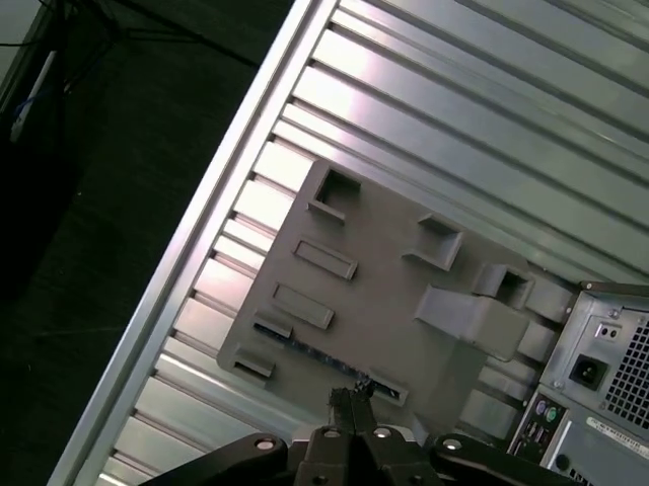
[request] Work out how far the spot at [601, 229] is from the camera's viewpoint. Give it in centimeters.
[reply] About 37.1 cm
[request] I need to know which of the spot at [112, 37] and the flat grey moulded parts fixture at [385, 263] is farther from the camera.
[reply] The spot at [112, 37]
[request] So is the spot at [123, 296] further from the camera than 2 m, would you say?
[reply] No
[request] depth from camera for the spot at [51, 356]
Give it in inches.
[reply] About 46.0 in
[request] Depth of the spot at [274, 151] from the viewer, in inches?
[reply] About 14.5 in
